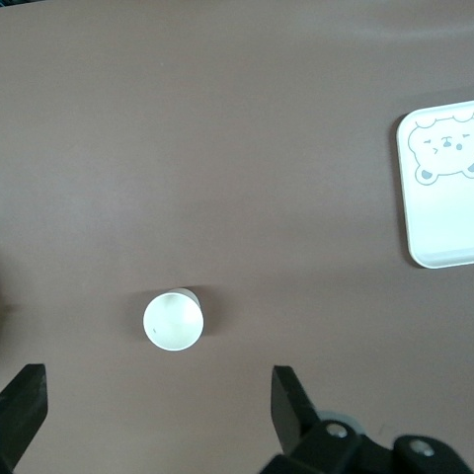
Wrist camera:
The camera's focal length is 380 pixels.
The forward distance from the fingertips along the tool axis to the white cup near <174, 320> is 35 cm.
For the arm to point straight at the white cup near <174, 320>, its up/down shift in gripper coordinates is 8 cm down.
